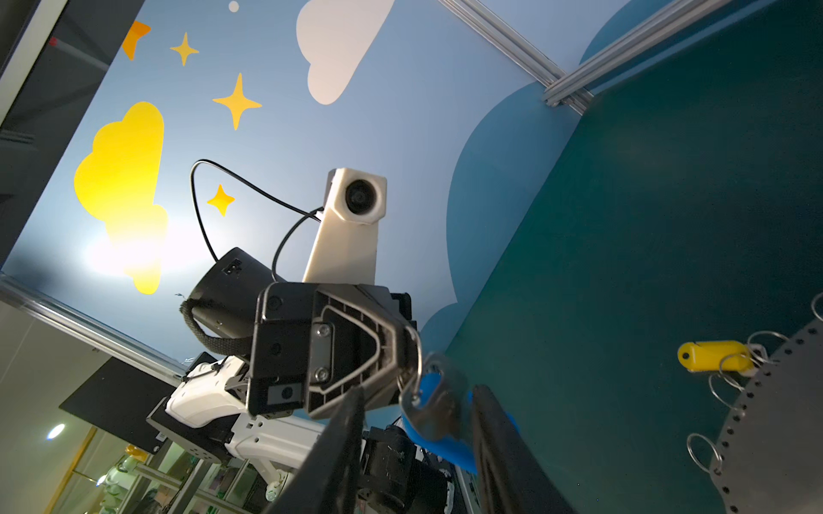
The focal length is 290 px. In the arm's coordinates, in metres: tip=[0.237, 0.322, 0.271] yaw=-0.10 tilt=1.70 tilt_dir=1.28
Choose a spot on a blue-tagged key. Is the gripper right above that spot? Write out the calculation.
Blue-tagged key: at (438, 405)
Going straight down, the gripper lands at: (431, 411)
Gap right in the picture ≈ 0.004 m
Gap up in the picture ≈ -0.001 m
Picture right, in the arm's axes = (cos(yaw), sin(yaw)) = (cos(-0.10), sin(-0.10)) = (0.995, -0.100)
Picture up, in the arm's axes = (-sin(yaw), cos(yaw)) = (0.100, 0.995)
Move = gap right * picture right + gap up * picture up = 0.004 * (0.995, -0.100) + (-0.001) * (0.100, 0.995) = (0.004, -0.001) m
Target = tip + move = (0.237, 0.322) + (0.004, -0.001) = (0.241, 0.321) m
Length of the move = sqrt(0.004^2 + (-0.001)^2) = 0.004 m
Lined up (within 0.02 m)? 0.004 < 0.02, so yes
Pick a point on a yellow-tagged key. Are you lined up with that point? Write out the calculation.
Yellow-tagged key: at (713, 356)
Going straight down, the gripper lands at: (431, 411)
Gap right in the picture ≈ 0.077 m
Gap up in the picture ≈ 0.125 m
Picture right, in the arm's axes = (cos(yaw), sin(yaw)) = (cos(-0.10), sin(-0.10)) = (0.995, -0.100)
Picture up, in the arm's axes = (-sin(yaw), cos(yaw)) = (0.100, 0.995)
Move = gap right * picture right + gap up * picture up = 0.077 * (0.995, -0.100) + 0.125 * (0.100, 0.995) = (0.089, 0.117) m
Target = tip + move = (0.237, 0.322) + (0.089, 0.117) = (0.326, 0.439) m
Length of the move = sqrt(0.089^2 + 0.117^2) = 0.147 m
Lined up (within 0.02 m)? 0.147 >= 0.02, so no
